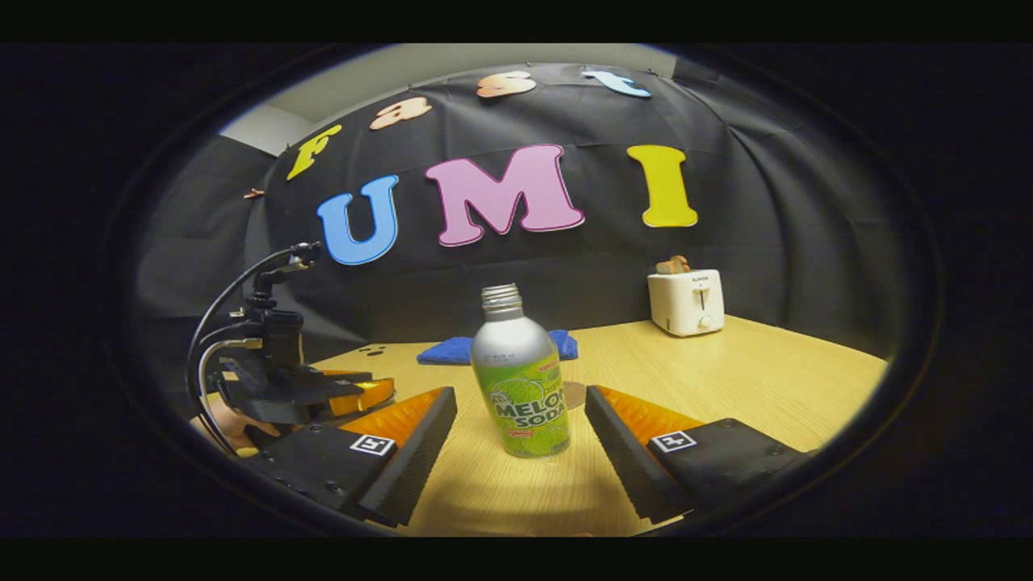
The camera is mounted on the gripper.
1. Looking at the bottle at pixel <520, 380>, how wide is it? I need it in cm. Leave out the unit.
6.1
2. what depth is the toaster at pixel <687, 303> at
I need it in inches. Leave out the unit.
17.6
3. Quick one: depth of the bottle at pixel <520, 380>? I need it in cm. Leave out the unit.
17.3
